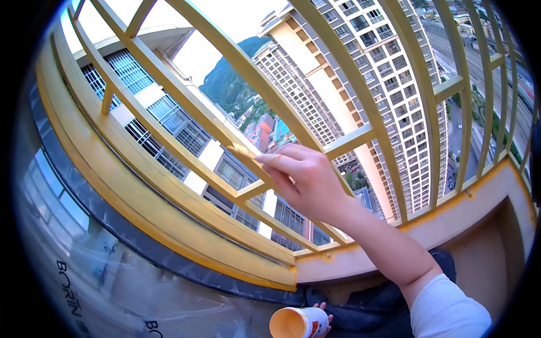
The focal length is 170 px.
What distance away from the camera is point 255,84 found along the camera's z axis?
23.3cm

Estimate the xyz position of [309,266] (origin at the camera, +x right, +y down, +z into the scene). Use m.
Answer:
(0.114, 0.406, 0.589)

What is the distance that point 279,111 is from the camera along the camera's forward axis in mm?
259

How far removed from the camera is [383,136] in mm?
263

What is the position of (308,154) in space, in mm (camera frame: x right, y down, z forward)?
(37, -11, 220)

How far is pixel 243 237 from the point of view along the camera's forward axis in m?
0.523

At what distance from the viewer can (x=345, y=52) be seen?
0.187 metres

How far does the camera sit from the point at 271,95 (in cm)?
24.4

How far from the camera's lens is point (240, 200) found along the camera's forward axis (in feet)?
1.390

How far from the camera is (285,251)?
0.653 metres

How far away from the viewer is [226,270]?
1.322 ft
